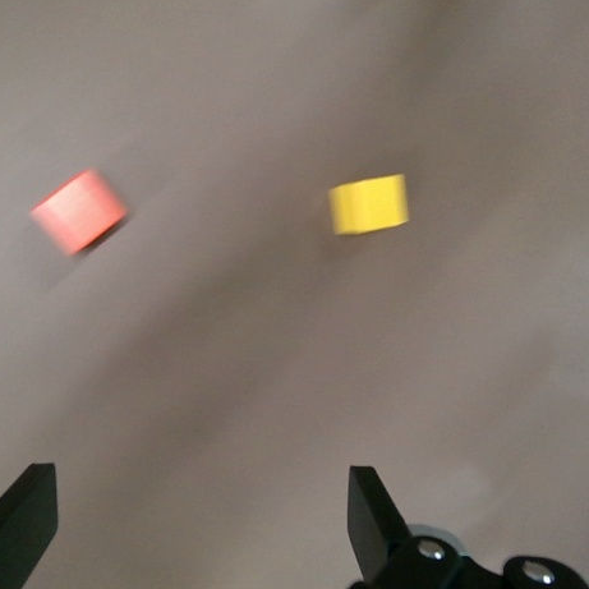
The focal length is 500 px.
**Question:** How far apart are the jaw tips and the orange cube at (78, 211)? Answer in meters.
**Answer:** 0.305 m.

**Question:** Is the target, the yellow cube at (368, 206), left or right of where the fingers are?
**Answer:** Right.

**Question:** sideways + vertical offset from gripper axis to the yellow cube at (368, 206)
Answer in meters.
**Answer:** Right: 0.145 m and up: 0.115 m.

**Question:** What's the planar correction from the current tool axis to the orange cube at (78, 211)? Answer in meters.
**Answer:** Left: 0.122 m and up: 0.104 m.

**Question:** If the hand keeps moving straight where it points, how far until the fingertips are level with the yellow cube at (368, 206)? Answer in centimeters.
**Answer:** 35.5 cm.

